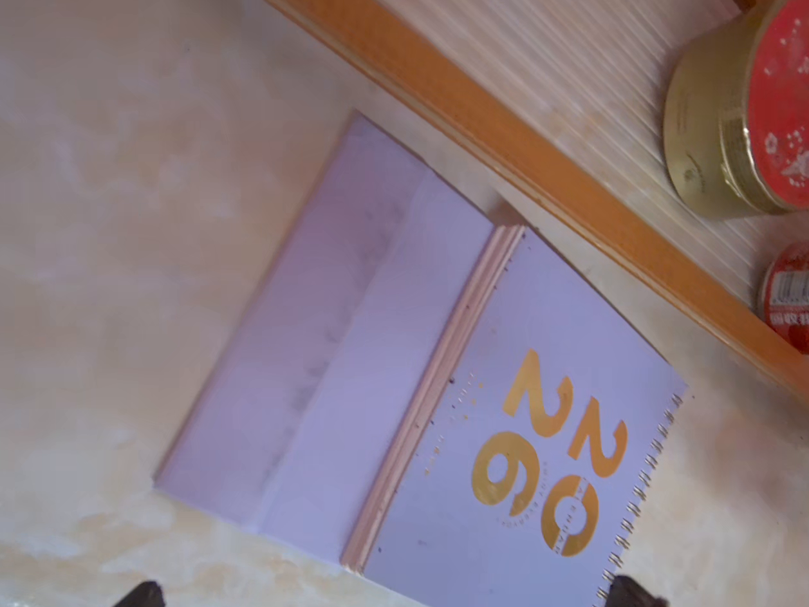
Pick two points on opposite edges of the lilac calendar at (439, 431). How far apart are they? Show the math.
True size ≈ 14.9 cm
Opposite edges: (367, 578), (538, 235)
Size in the image = √((538 − 367)² + (578 − 235)²) = 383 px
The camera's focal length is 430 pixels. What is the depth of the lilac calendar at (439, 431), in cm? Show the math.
Distance from the camera = focal length × true size / size in the image = 430 × 14.9 / 383 = 16.7 cm
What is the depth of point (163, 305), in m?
0.149
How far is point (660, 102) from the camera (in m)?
0.237
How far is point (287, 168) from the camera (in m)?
0.164
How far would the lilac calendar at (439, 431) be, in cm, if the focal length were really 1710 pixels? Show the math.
Distance from the camera = focal length × true size / size in the image = 1710 × 14.9 / 383 = 66.5 cm
